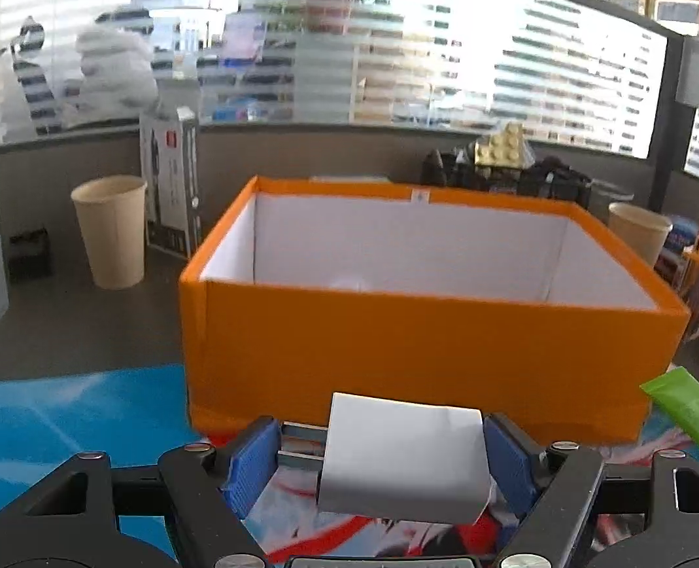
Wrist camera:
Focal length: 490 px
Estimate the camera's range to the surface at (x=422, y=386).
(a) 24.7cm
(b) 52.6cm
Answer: a
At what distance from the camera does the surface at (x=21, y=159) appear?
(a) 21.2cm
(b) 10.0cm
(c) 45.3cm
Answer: c
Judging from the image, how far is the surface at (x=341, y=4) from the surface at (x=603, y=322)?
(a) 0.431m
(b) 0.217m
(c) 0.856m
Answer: a
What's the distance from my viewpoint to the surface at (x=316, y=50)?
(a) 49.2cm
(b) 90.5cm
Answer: a
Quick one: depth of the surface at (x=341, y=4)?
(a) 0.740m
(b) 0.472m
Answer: b
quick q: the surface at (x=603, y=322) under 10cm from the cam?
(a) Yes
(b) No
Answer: b
